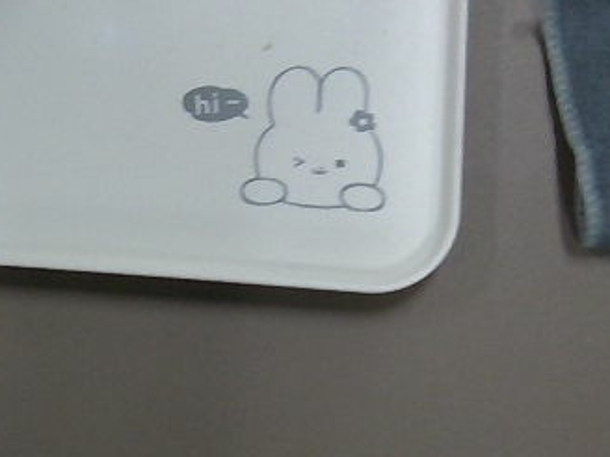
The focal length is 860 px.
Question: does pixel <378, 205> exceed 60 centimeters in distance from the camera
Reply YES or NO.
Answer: NO.

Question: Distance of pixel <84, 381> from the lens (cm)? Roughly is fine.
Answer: 35

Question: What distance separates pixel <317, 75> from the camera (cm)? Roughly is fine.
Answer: 38

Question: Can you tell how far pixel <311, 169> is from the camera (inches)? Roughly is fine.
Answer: 14

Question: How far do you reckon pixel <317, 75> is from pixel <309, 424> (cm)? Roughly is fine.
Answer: 15

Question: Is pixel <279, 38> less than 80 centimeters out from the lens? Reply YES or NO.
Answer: YES.

